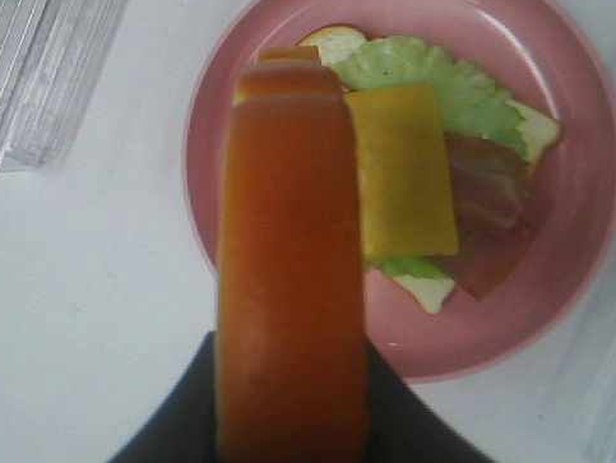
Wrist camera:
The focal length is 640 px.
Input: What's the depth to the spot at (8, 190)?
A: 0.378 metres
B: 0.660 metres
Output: A
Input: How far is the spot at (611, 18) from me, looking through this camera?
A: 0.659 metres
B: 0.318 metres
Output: B
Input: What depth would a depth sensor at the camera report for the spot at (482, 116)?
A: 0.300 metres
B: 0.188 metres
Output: A
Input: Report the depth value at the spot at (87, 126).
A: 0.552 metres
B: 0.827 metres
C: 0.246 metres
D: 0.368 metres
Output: D
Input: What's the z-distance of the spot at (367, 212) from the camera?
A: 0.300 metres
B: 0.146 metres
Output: A
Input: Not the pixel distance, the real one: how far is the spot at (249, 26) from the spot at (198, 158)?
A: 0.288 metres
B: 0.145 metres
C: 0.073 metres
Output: C
